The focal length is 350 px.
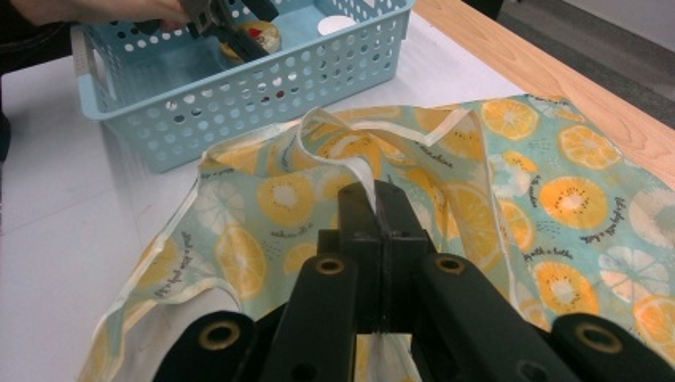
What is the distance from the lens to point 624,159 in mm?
285

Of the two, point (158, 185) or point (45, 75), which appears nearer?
point (158, 185)

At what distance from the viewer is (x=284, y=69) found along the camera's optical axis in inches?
11.70

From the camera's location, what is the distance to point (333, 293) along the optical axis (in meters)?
0.06

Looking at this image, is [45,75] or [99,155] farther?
[45,75]

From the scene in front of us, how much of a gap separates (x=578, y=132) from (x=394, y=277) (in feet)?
1.02

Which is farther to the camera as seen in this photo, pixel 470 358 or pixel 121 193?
pixel 121 193

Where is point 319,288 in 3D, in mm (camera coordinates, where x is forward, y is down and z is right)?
(65, 18, -3)

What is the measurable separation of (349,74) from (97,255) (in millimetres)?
273

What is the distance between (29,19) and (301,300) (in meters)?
0.41

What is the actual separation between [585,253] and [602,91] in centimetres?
22.8

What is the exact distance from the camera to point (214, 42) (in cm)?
43.7

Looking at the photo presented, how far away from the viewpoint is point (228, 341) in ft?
0.18

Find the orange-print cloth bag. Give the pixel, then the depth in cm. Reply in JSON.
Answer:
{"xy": [526, 198], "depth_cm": 27.9}

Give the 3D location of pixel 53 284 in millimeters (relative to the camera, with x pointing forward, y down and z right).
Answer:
(268, 73, -222)

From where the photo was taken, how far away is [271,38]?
38.9 centimetres

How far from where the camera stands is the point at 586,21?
144.3 centimetres

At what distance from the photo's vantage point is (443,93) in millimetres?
366
